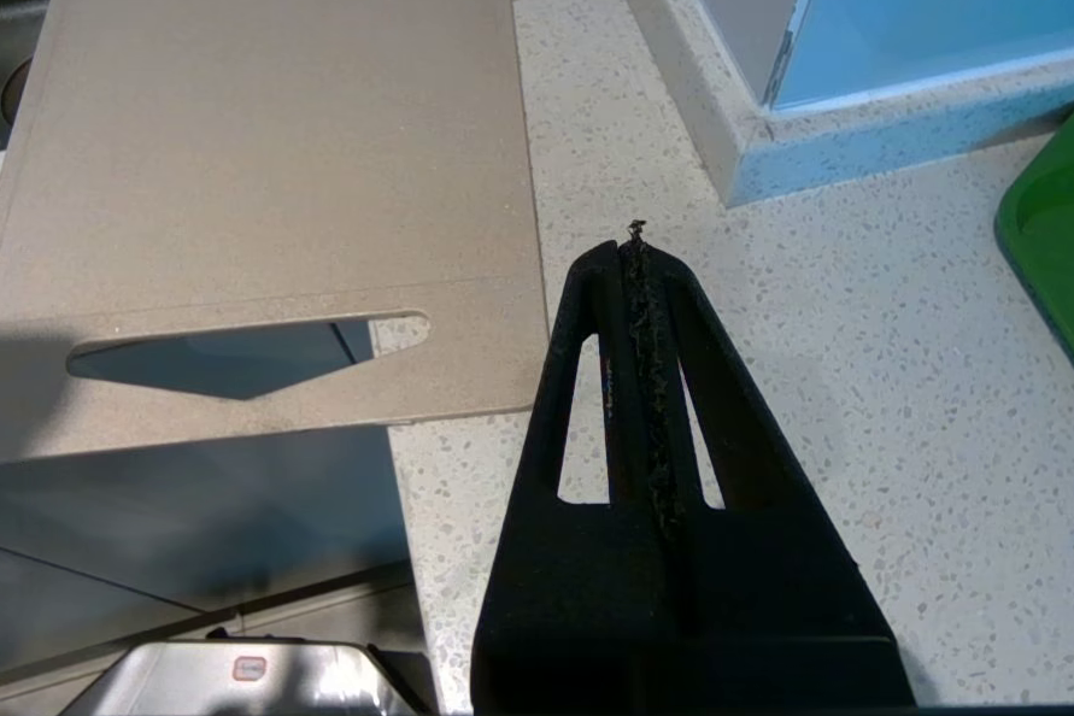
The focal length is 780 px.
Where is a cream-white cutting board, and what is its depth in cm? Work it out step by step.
Position in the image: (263, 138)
Endpoints: (1, 171), (524, 121)
Apparent size = sqrt((524 - 1)^2 + (171 - 121)^2) = 525 px
Physical size: about 25.5 cm
Distance = focal length * physical size / apparent size = 780 * 25.5 / 525 = 37.9 cm
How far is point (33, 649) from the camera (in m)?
0.937
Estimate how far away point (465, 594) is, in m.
0.289
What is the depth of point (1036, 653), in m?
0.277
